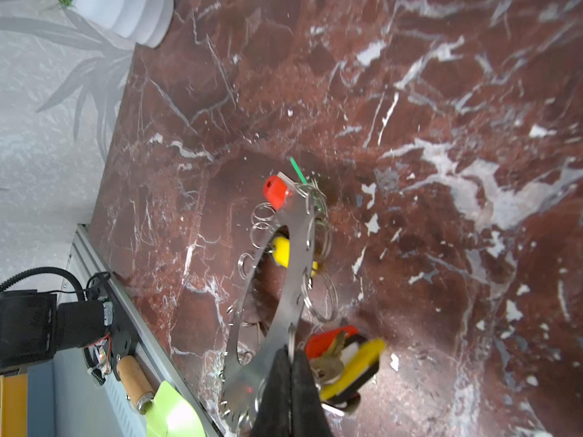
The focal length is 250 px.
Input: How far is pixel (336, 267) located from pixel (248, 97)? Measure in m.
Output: Roughly 0.198 m
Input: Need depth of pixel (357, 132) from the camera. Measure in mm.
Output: Roughly 189 mm
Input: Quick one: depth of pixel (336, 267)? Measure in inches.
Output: Roughly 7.3 in
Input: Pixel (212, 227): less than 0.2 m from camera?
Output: No
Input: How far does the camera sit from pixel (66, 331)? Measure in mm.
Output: Roughly 337 mm
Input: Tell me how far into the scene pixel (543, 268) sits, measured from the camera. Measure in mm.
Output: Roughly 122 mm
